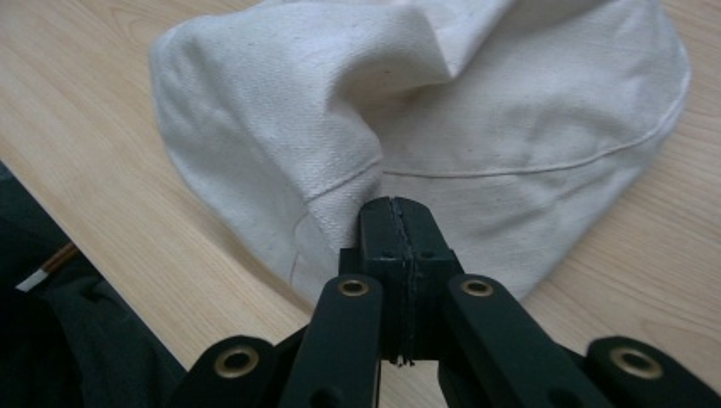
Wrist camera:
Q1. I want to know how far the surface at (711, 277) is from the camera. Use millimeters. Tell me briefly.
A1. 159 millimetres from the camera.

Q2. How far from the surface at (681, 124) is the surface at (711, 277)? Use millimeters. Tell me briefly.
A2. Just about 87 millimetres.

Q3. What's the distance from my viewpoint to the surface at (652, 140)? Use millimeters. Answer in a sentence.
A3. It's 162 millimetres away.

Q4. how far is it the surface at (318, 84) to the surface at (694, 315)
Use millimeters. Answer in a sentence.
A4. My estimate is 178 millimetres.

Q5. What is the depth value of the surface at (58, 77)? Use millimeters. Answer in a sentence.
A5. That's 260 millimetres.

